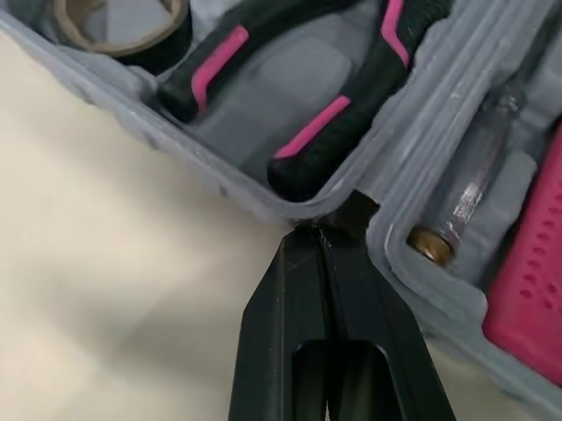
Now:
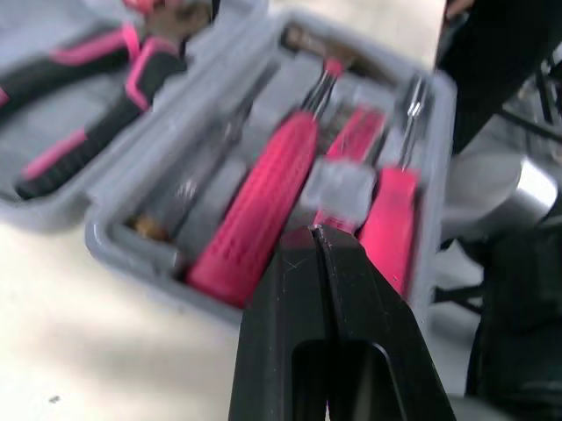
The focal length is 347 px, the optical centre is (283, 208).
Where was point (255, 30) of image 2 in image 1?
out of view
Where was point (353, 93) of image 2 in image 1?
out of view
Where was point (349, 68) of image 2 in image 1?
out of view
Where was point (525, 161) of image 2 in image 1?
out of view
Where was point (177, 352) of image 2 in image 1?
out of view
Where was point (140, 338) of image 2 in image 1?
out of view
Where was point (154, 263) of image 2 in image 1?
moved
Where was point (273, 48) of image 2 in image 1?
out of view
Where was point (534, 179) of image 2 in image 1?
out of view
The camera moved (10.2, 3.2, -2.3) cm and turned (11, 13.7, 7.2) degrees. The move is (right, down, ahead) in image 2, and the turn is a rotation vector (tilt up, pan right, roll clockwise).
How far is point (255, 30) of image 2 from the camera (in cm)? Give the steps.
In image 1: out of view, so can't triangulate
Estimated depth ≈ 20.0 cm
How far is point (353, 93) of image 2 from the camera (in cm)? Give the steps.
In image 1: out of view, so can't triangulate
Estimated depth ≈ 19.7 cm
